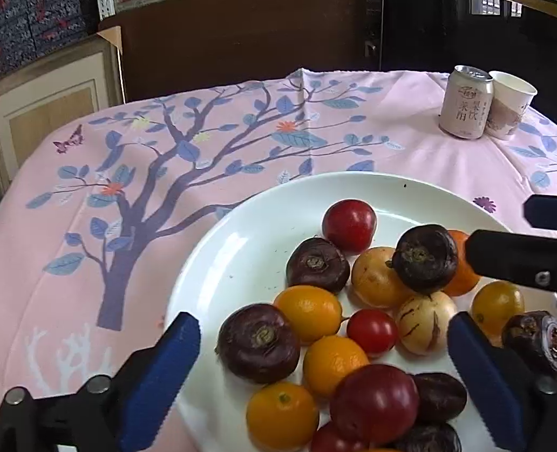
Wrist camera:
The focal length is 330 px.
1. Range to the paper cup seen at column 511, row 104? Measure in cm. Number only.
33.8
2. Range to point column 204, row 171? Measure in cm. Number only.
35.1
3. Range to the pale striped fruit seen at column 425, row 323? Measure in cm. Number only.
16.8
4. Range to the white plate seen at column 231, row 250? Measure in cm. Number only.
23.6
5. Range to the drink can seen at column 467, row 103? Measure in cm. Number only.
34.8
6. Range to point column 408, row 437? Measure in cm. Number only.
12.8
